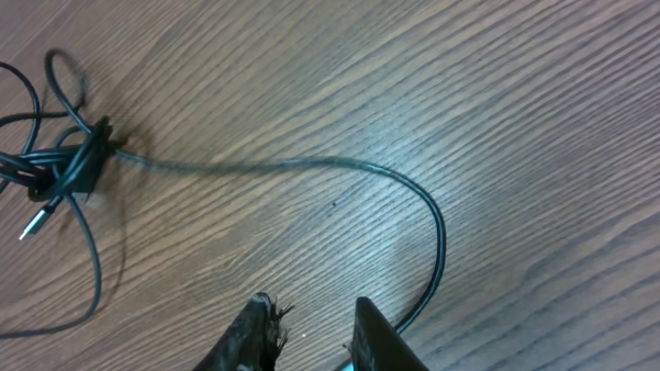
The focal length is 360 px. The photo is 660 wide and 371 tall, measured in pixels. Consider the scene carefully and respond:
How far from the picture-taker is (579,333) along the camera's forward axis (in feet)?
0.630

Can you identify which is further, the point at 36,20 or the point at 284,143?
the point at 36,20

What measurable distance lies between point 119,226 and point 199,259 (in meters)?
0.082

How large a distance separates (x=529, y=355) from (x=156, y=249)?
0.847ft

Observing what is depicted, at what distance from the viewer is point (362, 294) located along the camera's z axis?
0.739ft

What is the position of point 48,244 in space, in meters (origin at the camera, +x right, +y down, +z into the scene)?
(-0.247, 0.052, 0.303)

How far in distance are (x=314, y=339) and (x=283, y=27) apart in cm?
21.8

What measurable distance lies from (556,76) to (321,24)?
0.497 ft

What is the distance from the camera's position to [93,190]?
0.294 m

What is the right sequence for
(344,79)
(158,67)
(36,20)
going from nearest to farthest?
1. (344,79)
2. (158,67)
3. (36,20)

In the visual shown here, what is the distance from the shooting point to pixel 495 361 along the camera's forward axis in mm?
202

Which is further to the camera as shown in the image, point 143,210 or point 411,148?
point 143,210

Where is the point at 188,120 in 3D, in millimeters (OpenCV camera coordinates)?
(-111, -51, 274)

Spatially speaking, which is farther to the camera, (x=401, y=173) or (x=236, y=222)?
(x=236, y=222)

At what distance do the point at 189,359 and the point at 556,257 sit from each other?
248 millimetres

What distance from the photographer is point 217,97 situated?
0.879 feet

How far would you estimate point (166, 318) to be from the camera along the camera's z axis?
263 millimetres

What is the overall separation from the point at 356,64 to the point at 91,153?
0.215 m

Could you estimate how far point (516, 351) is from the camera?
0.199 metres

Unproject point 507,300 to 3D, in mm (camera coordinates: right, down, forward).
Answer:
(100, 64, 203)

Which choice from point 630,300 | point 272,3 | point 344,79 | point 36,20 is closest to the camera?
point 630,300

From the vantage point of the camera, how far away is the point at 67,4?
0.325m

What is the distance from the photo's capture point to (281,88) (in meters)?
0.254
